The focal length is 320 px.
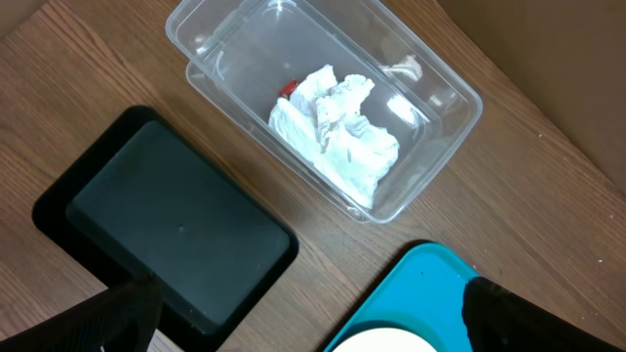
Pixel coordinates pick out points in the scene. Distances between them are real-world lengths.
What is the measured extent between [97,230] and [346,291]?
32.9 cm

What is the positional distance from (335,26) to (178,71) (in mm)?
221

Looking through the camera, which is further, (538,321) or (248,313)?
(248,313)

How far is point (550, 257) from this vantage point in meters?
0.460

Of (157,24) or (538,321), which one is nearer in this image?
(538,321)

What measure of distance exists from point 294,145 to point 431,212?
220mm

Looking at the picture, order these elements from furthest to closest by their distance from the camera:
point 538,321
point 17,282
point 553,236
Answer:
point 553,236, point 17,282, point 538,321

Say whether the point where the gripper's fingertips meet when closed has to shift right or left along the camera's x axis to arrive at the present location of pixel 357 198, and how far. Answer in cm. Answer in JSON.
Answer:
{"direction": "right", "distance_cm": 5.1}

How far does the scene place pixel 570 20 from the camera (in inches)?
13.55

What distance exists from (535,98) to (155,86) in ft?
1.757

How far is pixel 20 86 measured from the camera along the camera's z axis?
15.73 inches

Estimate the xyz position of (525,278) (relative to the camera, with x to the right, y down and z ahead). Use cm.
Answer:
(30.5, 14.6, 45.5)

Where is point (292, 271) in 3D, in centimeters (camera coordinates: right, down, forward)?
(-2.9, 12.5, 42.1)

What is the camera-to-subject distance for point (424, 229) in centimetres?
44.3

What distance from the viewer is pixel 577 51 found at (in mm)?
363

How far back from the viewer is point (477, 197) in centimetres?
45.4

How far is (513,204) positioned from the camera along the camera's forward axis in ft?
1.507

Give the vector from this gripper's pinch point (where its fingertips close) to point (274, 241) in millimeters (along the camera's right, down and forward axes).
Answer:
(-52, 50, 322)

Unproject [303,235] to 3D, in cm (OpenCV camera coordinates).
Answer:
(-1.4, 7.8, 42.5)

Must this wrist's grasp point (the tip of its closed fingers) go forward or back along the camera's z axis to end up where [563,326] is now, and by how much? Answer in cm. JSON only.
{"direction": "back", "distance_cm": 3.0}

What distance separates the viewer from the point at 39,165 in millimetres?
396

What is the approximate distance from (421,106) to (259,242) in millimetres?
287

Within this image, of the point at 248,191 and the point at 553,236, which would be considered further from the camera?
the point at 553,236

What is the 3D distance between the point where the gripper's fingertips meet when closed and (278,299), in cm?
34.9

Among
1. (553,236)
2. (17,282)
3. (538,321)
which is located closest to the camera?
(538,321)

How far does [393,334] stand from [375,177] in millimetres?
213

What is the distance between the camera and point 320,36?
1.444ft
